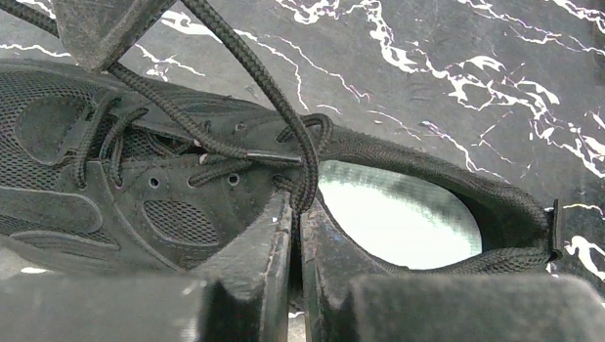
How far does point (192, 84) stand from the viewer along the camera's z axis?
10.23 inches

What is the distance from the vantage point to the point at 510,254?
0.494 feet

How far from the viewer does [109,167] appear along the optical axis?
16.0cm

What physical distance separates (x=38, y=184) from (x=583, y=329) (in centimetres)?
18.1

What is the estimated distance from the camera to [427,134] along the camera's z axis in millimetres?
289

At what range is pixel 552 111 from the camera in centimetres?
32.3

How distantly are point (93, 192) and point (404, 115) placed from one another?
0.664 ft

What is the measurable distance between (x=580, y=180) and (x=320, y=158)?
0.809 feet

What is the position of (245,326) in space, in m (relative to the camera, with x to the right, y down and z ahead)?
(-0.006, 0.017, 0.047)

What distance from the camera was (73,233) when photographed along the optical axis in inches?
6.66

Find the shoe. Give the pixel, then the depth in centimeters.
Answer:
(42, 157), 16.0 centimeters

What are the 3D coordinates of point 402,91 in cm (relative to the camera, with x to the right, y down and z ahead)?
(7.0, -5.6, 29.6)

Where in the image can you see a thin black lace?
[304,169]

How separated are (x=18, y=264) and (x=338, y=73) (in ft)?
0.705

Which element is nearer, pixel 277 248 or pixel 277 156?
pixel 277 248

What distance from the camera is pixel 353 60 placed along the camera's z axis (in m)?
0.294

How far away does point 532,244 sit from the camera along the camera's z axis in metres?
0.154

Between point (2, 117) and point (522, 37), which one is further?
point (522, 37)

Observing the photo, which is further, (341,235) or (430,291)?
(341,235)
